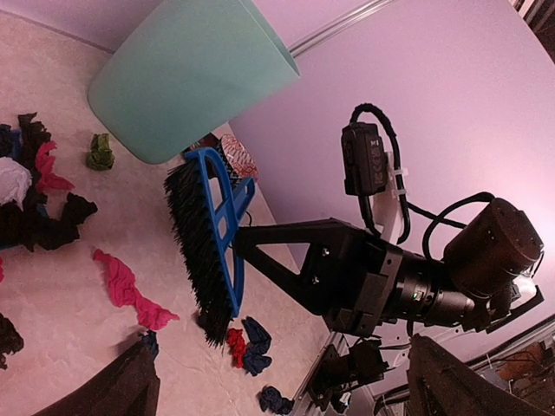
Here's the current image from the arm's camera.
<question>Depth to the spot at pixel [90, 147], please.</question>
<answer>around 34.1 cm</answer>
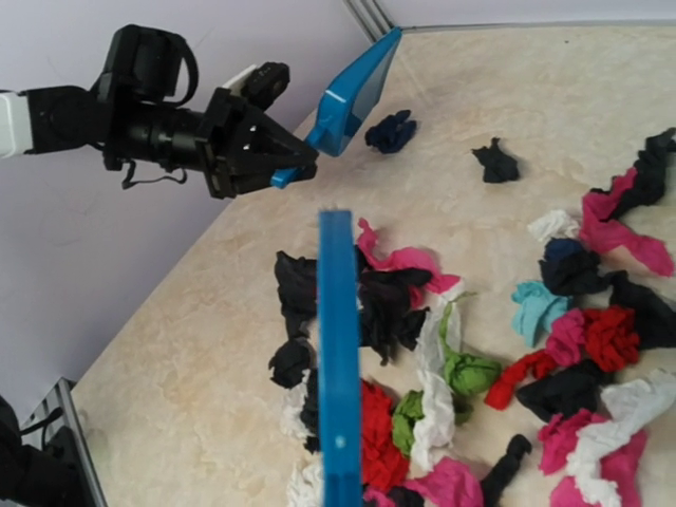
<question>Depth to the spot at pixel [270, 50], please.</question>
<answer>around 77.9 cm</answer>
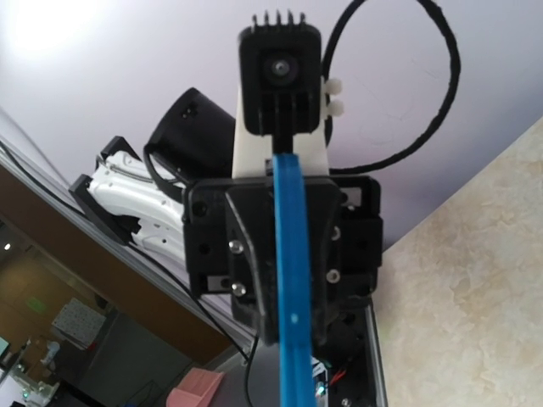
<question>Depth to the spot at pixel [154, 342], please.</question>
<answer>around 390.5 cm</answer>
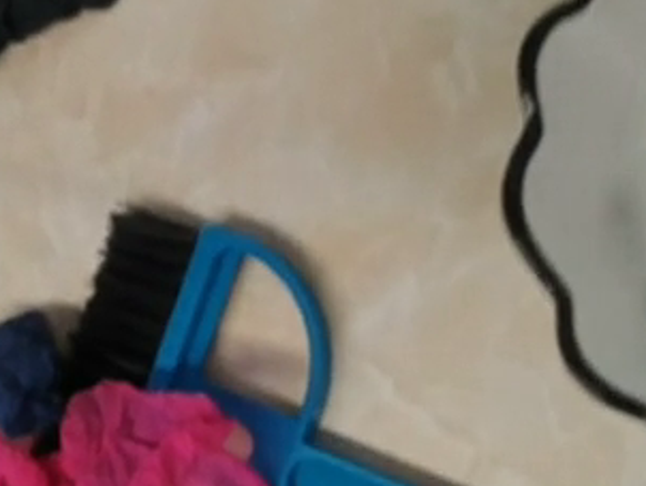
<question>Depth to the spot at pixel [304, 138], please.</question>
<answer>around 30.2 cm</answer>
